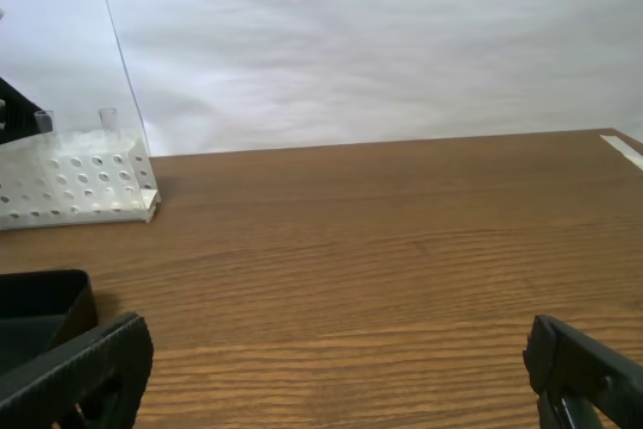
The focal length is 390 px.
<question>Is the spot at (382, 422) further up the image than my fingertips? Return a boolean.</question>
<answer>False.</answer>
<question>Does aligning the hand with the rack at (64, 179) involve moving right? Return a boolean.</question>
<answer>false</answer>
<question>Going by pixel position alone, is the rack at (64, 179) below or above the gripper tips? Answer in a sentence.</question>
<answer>In the photo, the rack at (64, 179) is above the gripper tips.</answer>
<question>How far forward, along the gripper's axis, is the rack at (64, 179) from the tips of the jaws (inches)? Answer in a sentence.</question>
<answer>Measured along the approach axis, the fingertips are short of the rack at (64, 179) by 11.3 inches.</answer>
